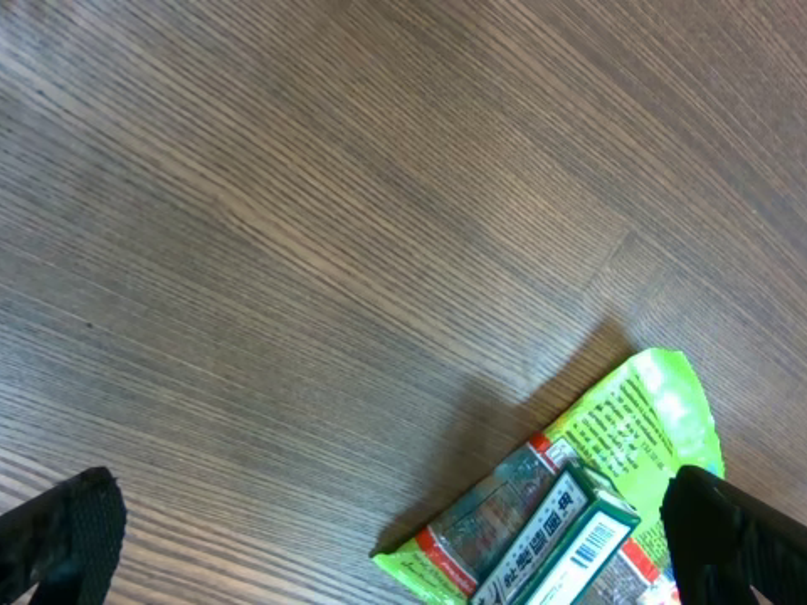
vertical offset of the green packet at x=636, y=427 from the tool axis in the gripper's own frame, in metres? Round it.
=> down 0.10
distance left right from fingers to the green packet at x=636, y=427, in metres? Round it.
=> right 0.12
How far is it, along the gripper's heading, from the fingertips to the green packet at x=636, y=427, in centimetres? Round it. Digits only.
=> 15
